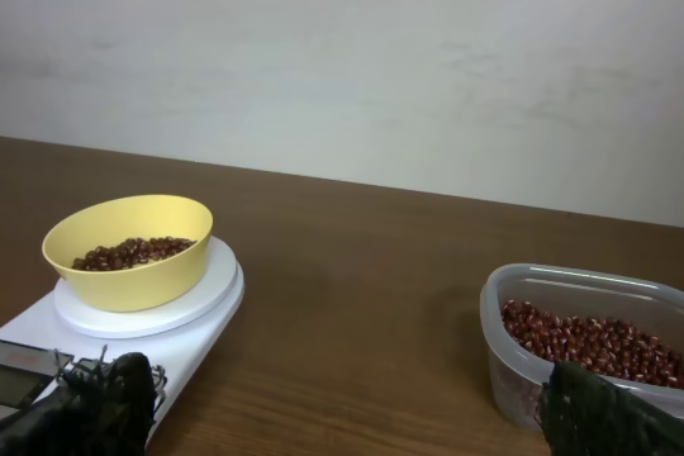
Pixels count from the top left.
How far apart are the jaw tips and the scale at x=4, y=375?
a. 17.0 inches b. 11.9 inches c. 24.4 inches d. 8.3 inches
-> b. 11.9 inches
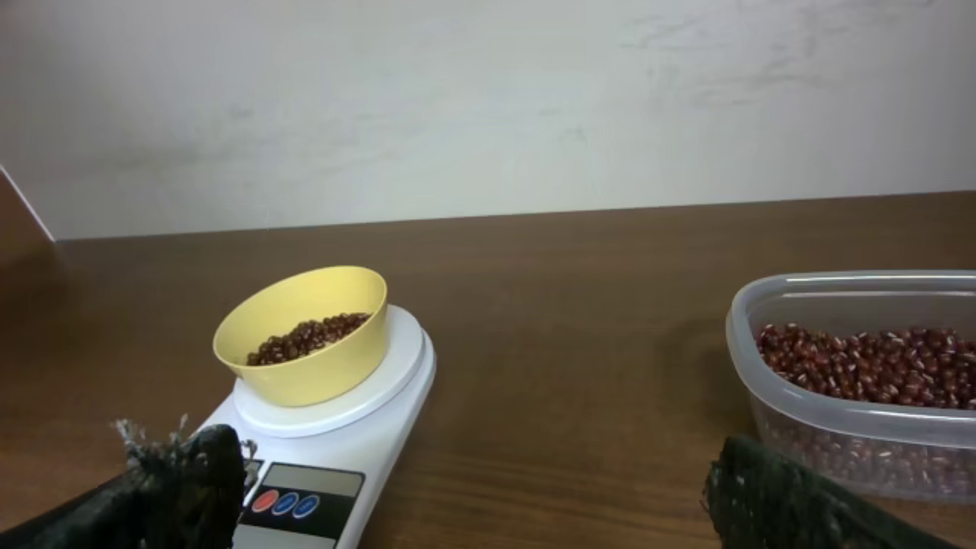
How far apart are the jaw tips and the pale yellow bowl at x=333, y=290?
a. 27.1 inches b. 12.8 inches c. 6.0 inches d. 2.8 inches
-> b. 12.8 inches
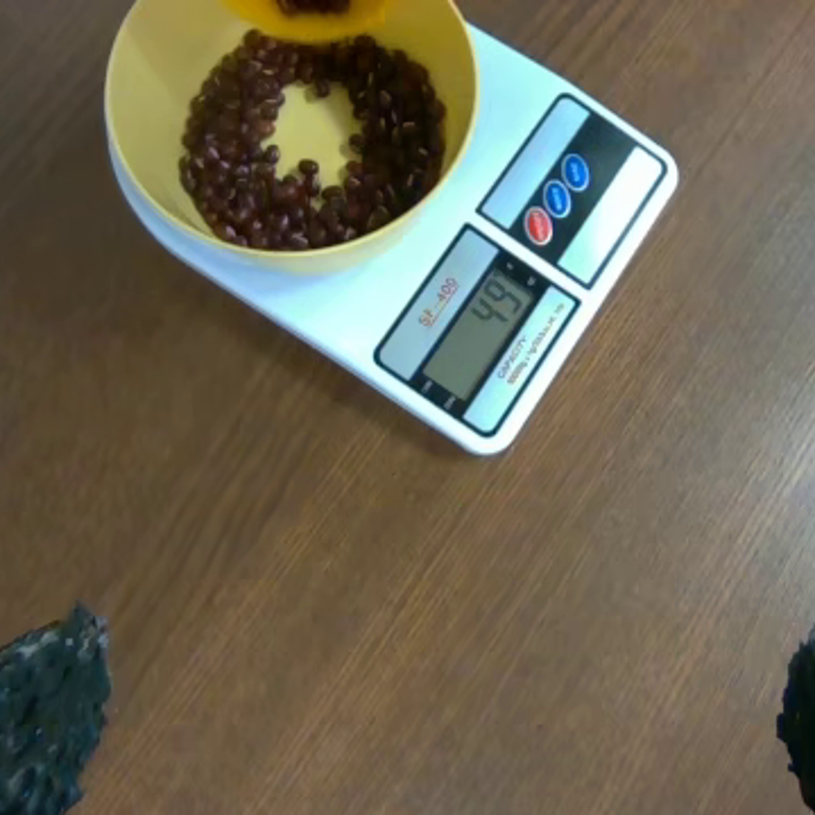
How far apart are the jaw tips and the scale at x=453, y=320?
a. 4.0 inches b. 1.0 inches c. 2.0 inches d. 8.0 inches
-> d. 8.0 inches
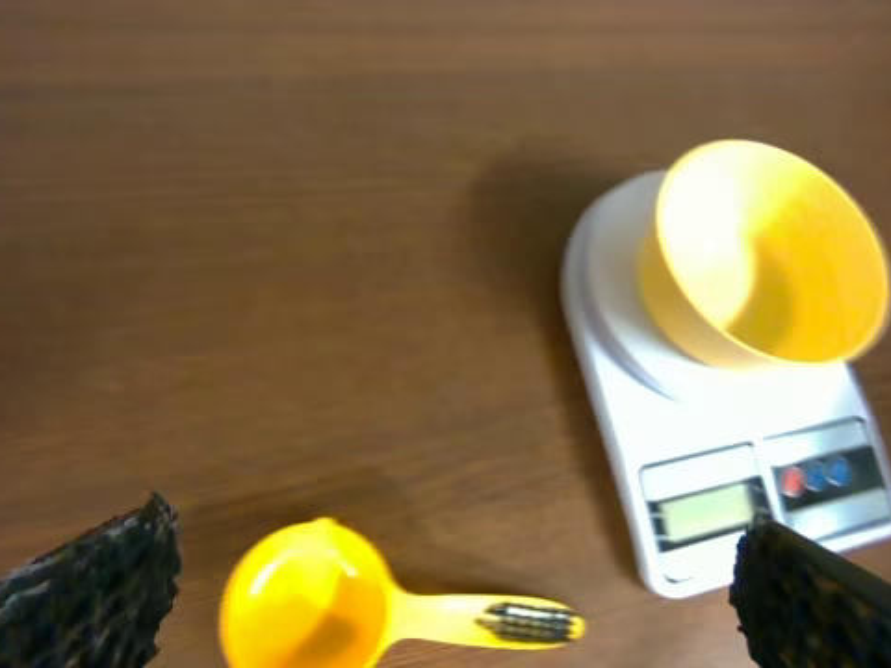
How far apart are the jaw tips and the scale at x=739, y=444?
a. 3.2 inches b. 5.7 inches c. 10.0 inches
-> c. 10.0 inches
